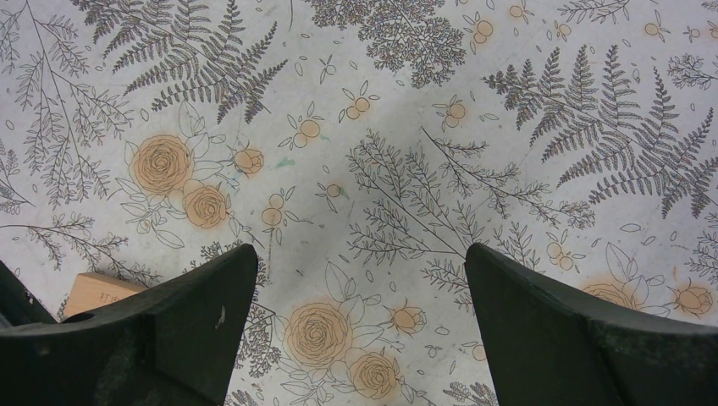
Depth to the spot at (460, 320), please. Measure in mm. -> It's roughly 220 millimeters from the lens.
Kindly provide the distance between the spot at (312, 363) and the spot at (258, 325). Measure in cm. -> It's about 4.0 centimeters.
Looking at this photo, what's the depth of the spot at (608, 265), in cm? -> I'd say 22.2 centimeters.
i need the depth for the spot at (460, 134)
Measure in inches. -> Its depth is about 9.1 inches.
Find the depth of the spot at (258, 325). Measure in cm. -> About 22.3 centimeters.
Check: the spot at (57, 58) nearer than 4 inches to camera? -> nope
